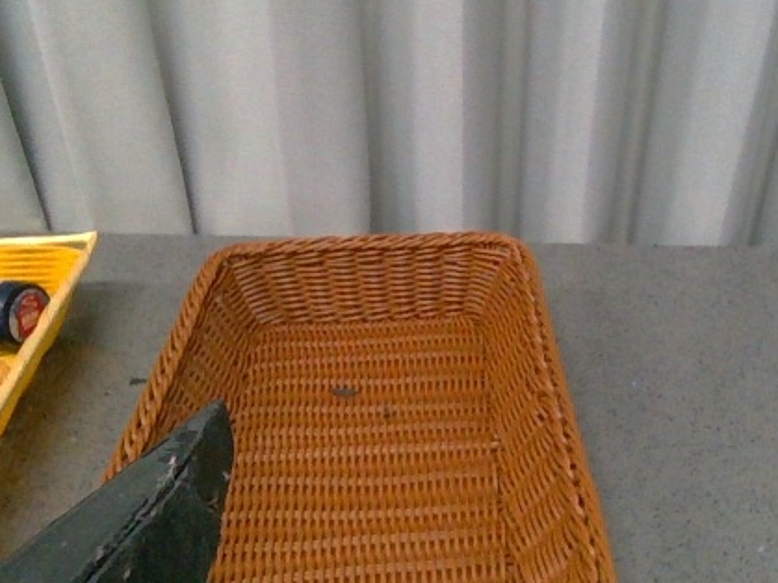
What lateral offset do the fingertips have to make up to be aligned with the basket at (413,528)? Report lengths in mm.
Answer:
36 mm to the left
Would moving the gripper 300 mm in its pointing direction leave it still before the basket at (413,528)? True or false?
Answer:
false
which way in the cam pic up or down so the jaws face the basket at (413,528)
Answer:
down
